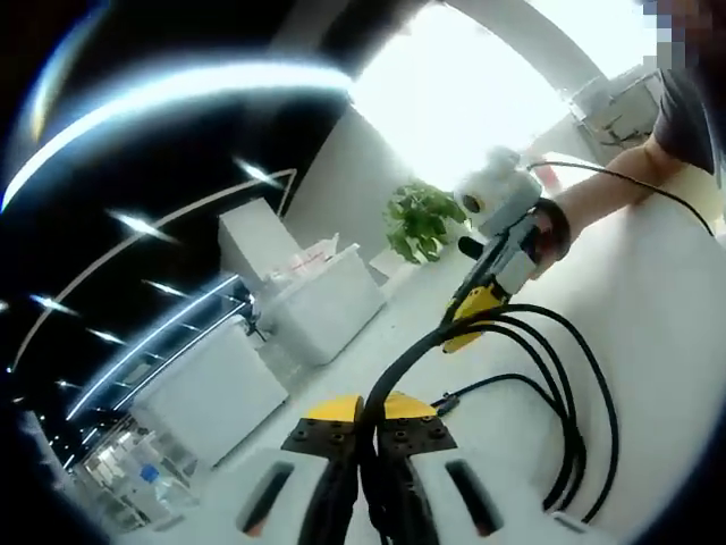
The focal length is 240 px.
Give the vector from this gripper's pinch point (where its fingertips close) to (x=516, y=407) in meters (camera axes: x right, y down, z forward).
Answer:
(0.118, 0.053, 0.020)

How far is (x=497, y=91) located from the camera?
1504 millimetres

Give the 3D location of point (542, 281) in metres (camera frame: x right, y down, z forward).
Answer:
(0.233, 0.005, 0.265)

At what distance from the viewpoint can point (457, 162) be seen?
7.026ft

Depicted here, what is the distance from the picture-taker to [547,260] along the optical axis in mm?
182

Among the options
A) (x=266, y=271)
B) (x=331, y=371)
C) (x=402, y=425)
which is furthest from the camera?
(x=266, y=271)

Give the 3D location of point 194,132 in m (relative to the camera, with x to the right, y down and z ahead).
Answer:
(-1.671, -1.364, 1.471)

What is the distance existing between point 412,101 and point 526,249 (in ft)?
8.60

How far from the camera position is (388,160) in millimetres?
2548

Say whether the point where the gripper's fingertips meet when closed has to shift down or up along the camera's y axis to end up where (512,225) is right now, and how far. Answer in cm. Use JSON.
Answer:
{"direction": "up", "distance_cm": 9.9}

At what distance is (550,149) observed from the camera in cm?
154.4

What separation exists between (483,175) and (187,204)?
301.4 centimetres

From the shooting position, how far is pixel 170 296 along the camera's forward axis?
3189 mm

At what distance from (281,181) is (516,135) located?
312.5cm

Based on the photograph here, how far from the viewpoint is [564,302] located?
198 mm

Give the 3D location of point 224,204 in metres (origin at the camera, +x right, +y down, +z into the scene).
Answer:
(-2.000, -0.976, 2.692)

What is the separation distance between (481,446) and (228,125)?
2.74 m

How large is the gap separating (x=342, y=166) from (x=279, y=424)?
3.08m

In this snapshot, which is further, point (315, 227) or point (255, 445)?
point (315, 227)

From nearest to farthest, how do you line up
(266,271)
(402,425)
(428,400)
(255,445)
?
(402,425) < (428,400) < (255,445) < (266,271)

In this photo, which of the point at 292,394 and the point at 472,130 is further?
the point at 472,130

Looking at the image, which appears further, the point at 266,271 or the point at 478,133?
the point at 266,271

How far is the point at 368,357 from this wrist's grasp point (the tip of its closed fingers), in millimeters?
400

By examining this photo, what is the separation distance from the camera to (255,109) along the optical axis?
5.860ft

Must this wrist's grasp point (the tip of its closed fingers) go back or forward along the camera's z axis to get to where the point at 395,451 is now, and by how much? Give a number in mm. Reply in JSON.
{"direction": "back", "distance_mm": 65}

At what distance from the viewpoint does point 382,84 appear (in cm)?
204.2

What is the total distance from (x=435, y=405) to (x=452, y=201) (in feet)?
2.54
